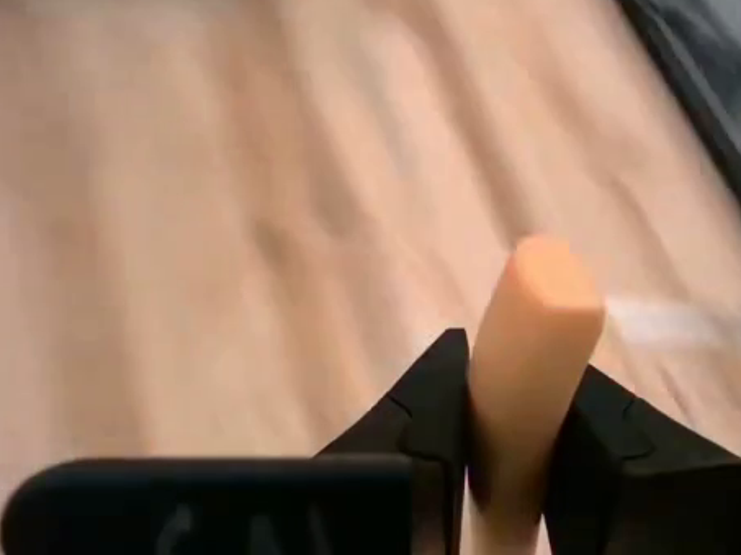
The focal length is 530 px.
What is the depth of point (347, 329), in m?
0.359
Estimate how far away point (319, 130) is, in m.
0.416
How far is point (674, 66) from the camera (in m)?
0.513
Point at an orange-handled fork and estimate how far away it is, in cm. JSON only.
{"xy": [534, 351], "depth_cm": 7.1}
